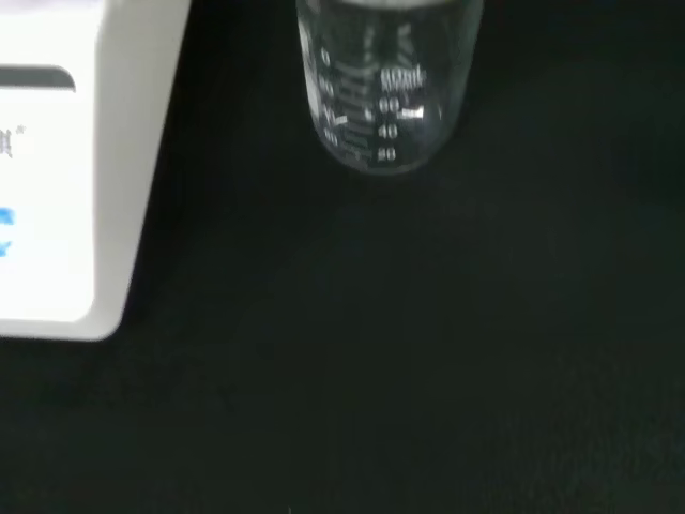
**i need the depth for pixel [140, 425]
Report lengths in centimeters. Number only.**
18.4

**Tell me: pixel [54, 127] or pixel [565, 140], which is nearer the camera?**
pixel [54, 127]

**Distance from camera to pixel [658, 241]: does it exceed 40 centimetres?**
nope

